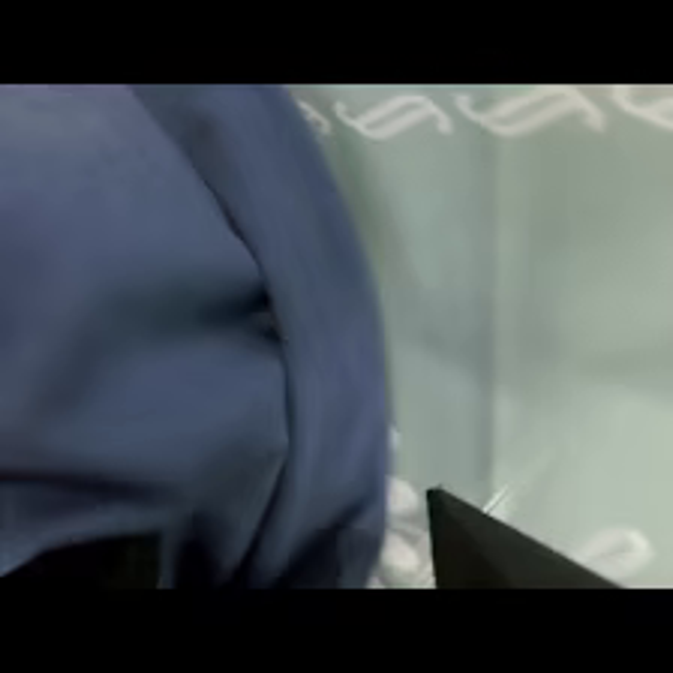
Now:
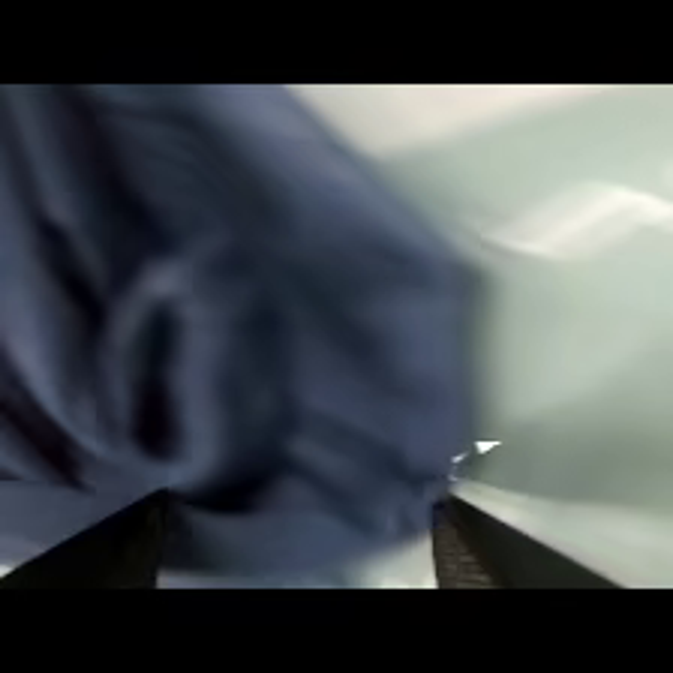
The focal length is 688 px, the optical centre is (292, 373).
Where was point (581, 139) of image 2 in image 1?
out of view
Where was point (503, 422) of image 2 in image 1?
moved
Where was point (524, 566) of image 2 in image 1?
on the gripper
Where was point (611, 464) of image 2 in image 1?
out of view
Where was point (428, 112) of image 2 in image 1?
out of view
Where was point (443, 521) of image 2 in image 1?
on the gripper
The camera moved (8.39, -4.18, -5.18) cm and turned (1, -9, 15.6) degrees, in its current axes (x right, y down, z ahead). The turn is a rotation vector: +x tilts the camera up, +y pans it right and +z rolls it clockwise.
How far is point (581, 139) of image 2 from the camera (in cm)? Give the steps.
Match in image 1: out of view, so can't triangulate
Depth by eye ≈ 11.1 cm
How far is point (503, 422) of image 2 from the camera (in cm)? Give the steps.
Match in image 1: it moved, so can't triangulate
Depth by eye ≈ 15.3 cm
